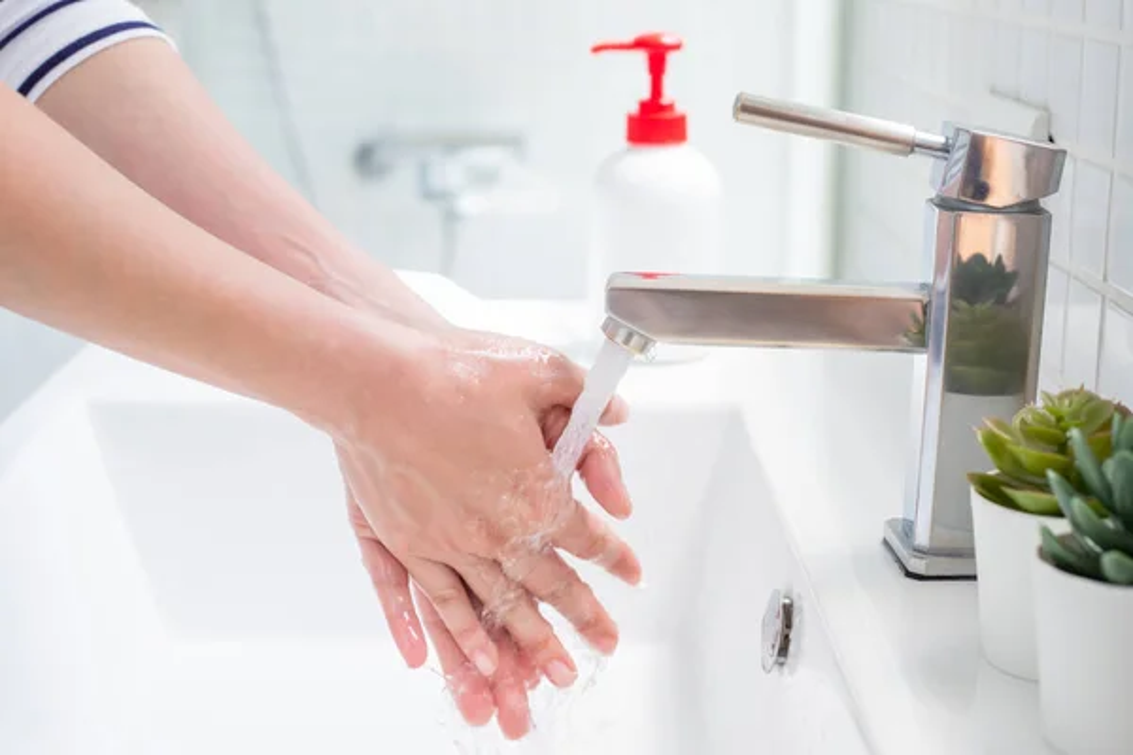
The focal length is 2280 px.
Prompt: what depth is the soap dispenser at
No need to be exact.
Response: Looks like 1270 mm.

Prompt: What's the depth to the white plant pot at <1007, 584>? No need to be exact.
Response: Somewhere near 839 mm.

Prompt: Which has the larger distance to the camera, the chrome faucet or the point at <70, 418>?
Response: The point at <70, 418> is further away.

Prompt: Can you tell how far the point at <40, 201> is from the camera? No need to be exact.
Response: The depth is 807 mm.

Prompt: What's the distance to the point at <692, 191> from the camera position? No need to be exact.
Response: The depth is 1276 mm.

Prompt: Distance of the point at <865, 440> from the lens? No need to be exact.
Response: Its depth is about 1122 mm.

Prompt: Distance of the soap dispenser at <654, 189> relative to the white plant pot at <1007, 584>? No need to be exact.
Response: I'd say 480 mm.

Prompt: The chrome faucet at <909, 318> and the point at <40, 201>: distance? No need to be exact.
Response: About 346 mm.

